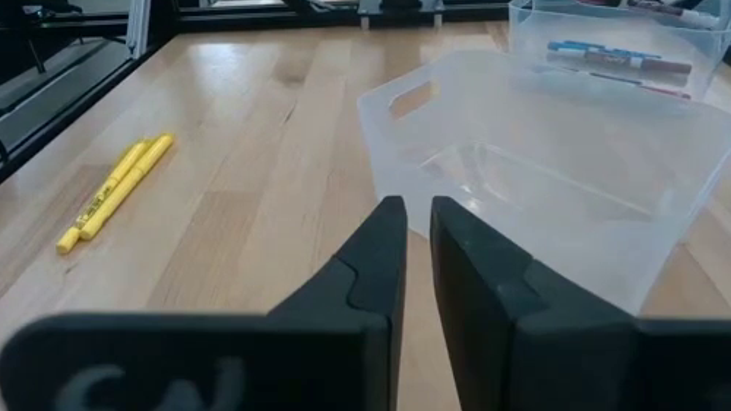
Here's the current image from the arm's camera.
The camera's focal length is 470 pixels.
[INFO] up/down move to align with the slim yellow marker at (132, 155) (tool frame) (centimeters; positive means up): -9.0
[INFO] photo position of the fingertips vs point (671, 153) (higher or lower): lower
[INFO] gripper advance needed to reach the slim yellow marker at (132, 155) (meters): 0.277
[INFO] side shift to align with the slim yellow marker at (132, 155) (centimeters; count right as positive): -21.5
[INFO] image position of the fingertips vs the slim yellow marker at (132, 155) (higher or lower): lower
